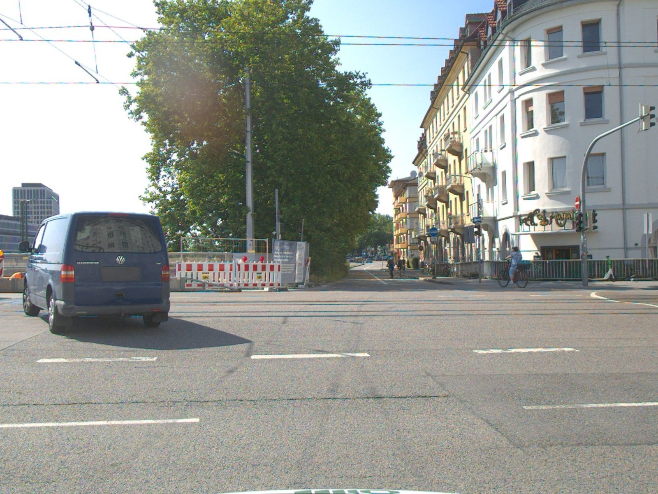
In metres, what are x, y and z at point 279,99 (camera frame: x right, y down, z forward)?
(-2.69, -7.57, 35.71)

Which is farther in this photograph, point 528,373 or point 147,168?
point 147,168

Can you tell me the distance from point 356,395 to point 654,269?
96.7 ft

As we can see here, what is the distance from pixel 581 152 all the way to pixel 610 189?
94.6 inches

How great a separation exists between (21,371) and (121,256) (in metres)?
2.96

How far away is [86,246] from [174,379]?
374 cm

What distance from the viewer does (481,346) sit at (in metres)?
9.67

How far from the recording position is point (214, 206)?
34891mm

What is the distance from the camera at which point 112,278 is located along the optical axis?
10377 millimetres

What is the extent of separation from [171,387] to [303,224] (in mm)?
28039

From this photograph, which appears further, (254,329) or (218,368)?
(254,329)

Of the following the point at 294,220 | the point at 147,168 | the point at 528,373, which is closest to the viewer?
the point at 528,373

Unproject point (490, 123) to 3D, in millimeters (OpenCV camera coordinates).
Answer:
(11168, -8173, 46408)

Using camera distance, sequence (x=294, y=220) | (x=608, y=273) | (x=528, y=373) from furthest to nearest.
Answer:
(x=294, y=220)
(x=608, y=273)
(x=528, y=373)

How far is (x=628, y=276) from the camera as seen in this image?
105ft

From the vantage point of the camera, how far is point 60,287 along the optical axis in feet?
34.1

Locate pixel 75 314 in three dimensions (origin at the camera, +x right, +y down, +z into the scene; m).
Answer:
(-3.91, 0.98, 10.12)

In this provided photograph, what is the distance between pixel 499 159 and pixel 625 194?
10.0m

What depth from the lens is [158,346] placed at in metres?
9.65

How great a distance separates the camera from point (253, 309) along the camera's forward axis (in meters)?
14.7

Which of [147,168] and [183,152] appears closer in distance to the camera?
[183,152]

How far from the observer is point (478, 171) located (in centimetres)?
4804

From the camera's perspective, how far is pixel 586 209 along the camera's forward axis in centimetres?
3580
